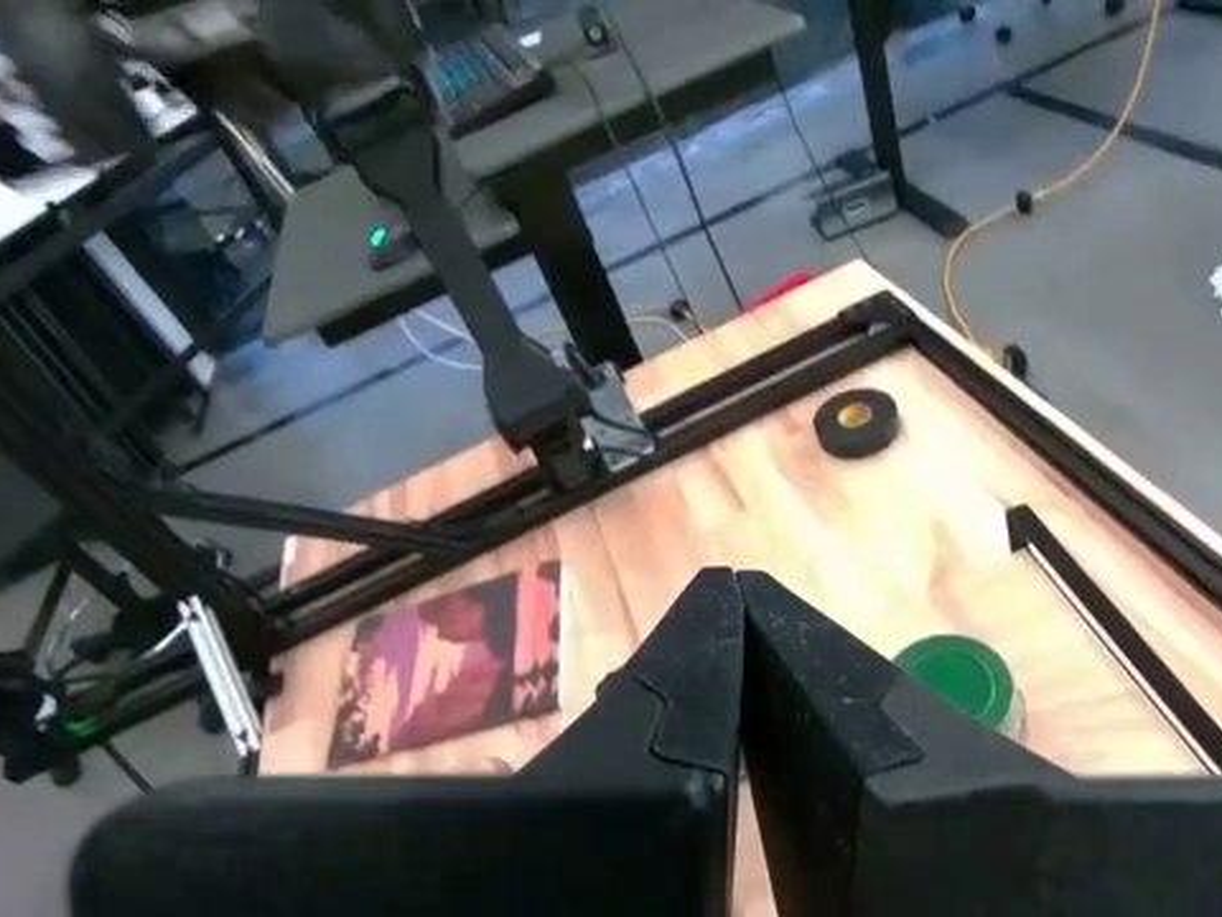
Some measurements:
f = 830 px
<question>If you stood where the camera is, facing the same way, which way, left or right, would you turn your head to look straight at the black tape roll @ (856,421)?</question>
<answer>right</answer>
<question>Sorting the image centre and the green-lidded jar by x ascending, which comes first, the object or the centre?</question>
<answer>the centre</answer>
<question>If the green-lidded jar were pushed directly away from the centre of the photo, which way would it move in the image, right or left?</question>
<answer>right</answer>
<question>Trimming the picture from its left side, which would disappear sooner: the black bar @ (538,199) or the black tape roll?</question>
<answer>the black bar</answer>
